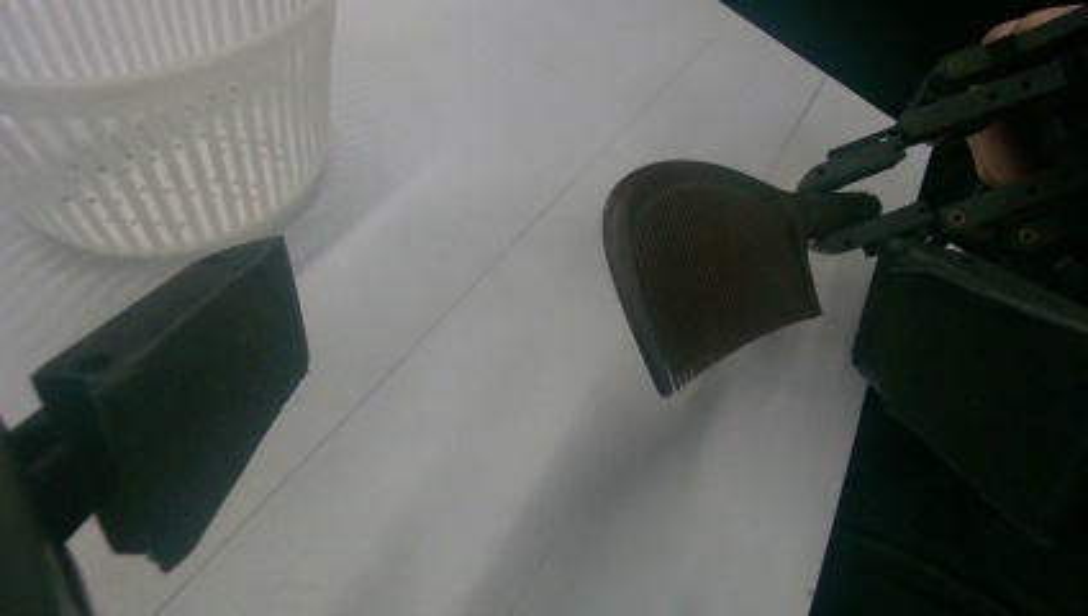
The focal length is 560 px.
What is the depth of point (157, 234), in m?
0.202
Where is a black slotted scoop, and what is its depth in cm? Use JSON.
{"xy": [709, 232], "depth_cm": 14.0}
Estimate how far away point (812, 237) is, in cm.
20.7
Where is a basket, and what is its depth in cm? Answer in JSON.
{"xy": [165, 93], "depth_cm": 15.4}
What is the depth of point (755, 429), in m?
0.271
